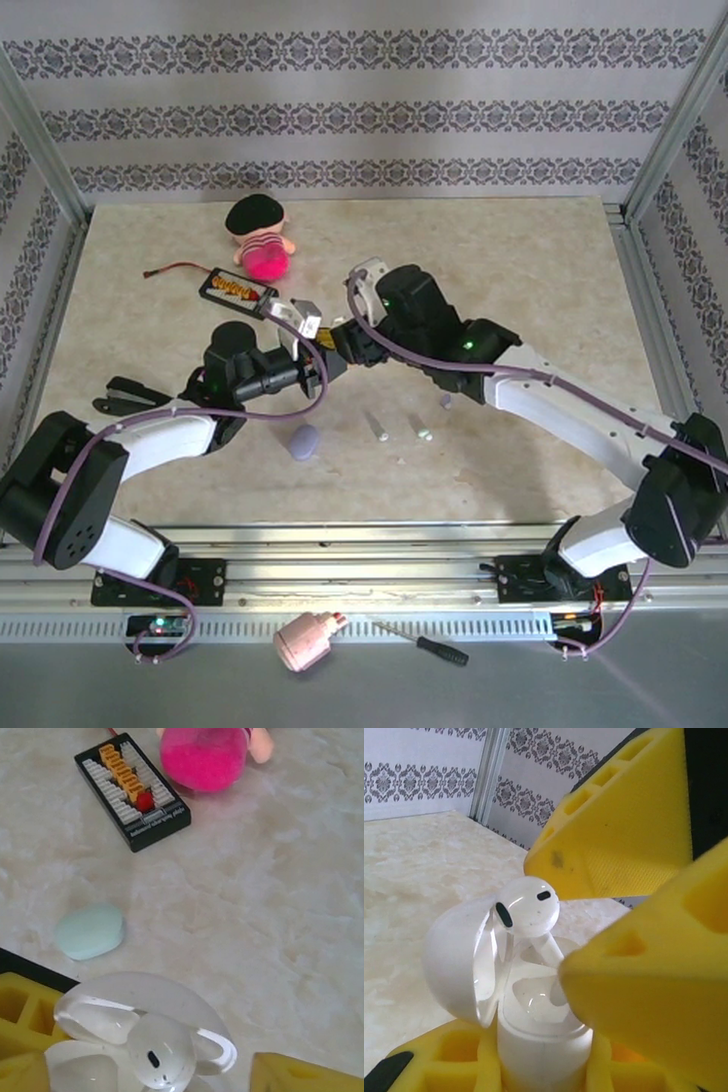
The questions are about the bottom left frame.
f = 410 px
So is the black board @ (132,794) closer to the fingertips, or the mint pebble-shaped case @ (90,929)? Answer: The mint pebble-shaped case.
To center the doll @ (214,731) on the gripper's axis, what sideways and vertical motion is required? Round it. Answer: Right: 6 centimeters; up: 7 centimeters.
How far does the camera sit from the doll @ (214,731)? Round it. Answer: Approx. 37 centimeters.
